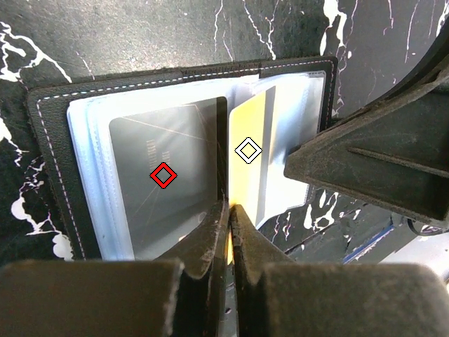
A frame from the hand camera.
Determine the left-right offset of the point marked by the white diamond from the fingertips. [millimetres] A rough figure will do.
Right 10 millimeters
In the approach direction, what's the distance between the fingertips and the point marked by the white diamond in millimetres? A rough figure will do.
28 millimeters
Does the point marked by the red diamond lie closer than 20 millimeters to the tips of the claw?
No
